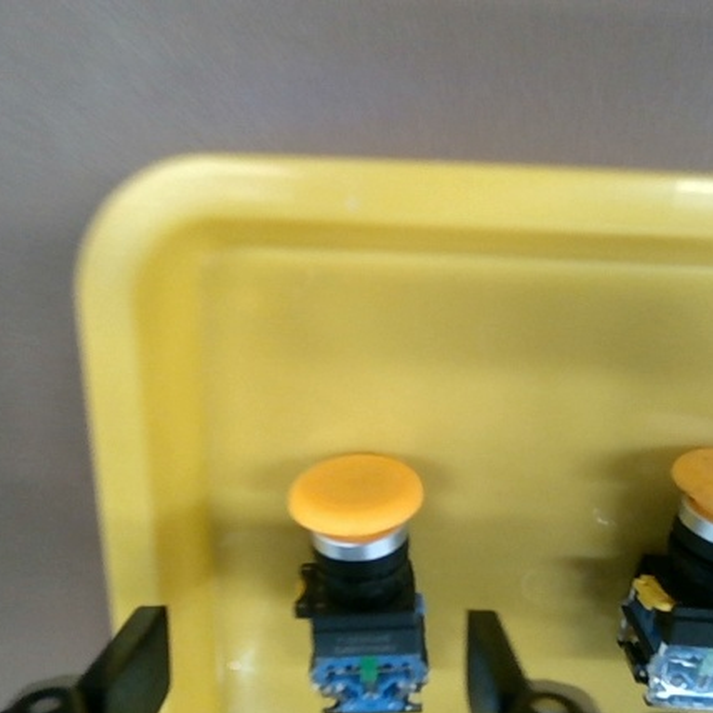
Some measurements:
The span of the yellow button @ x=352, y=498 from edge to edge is 4 centimetres.
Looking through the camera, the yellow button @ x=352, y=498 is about 18 centimetres away.
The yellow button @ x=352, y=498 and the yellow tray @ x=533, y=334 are 7 centimetres apart.
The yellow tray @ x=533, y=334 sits 19 centimetres from the camera.
